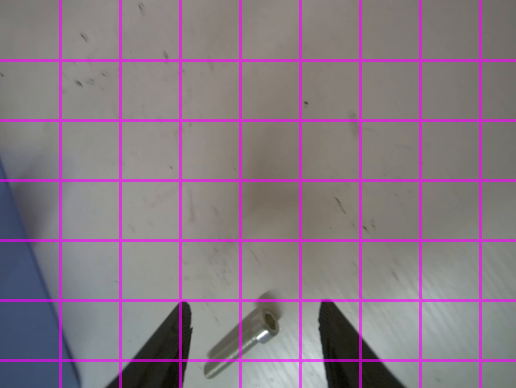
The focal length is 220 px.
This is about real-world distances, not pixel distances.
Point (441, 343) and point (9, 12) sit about 17.1 inches from each other.
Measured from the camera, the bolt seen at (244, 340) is 5.8 inches away.
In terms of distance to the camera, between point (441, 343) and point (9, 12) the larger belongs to point (9, 12).
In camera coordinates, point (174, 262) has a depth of 6.3 inches.
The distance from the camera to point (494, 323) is 4.4 inches.
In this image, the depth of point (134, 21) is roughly 6.7 inches.
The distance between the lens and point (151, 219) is 6.6 inches.
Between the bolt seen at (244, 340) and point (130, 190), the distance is 5.3 inches.
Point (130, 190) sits 6.8 inches from the camera.
